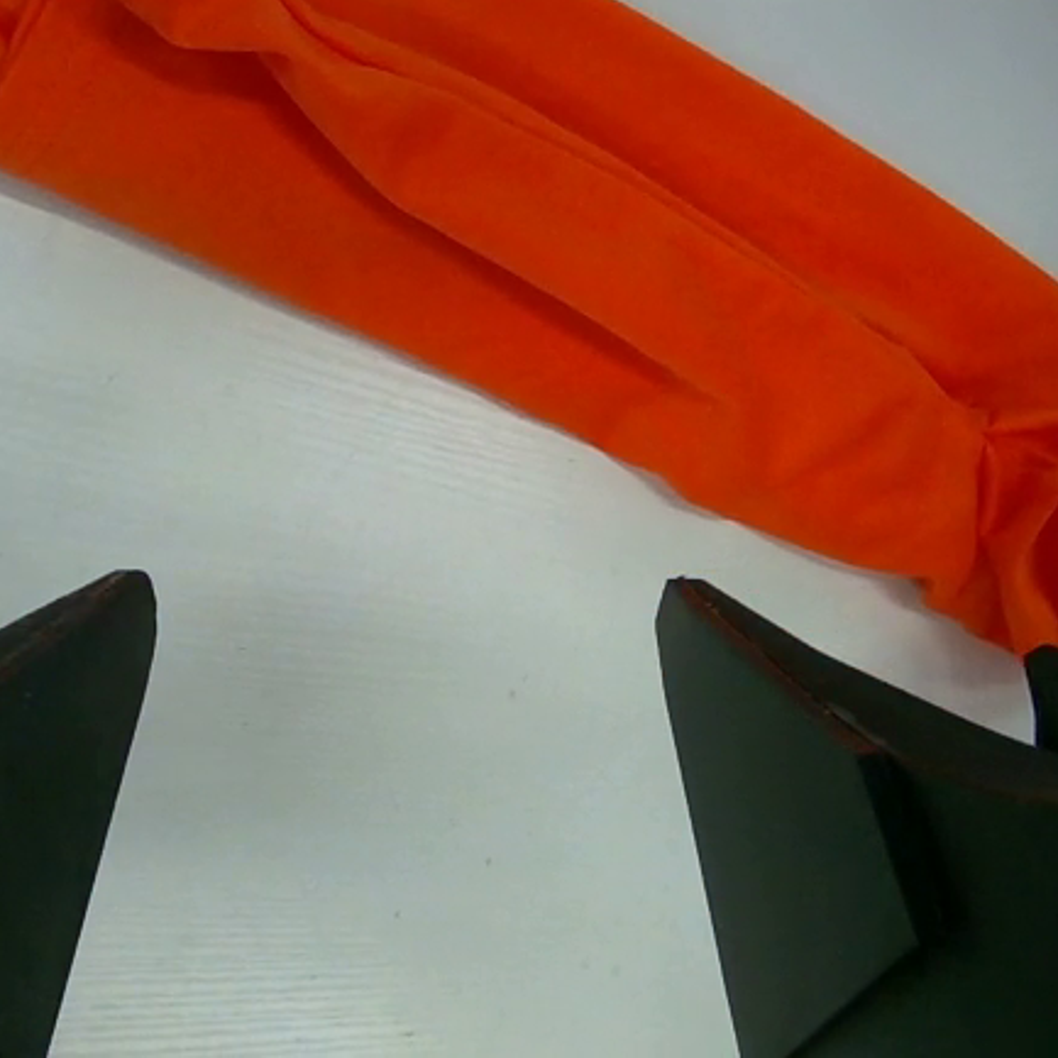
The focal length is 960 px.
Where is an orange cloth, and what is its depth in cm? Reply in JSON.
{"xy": [335, 91], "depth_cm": 24.1}
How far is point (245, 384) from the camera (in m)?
0.29
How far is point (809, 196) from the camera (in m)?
0.36
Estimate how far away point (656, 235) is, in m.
0.31
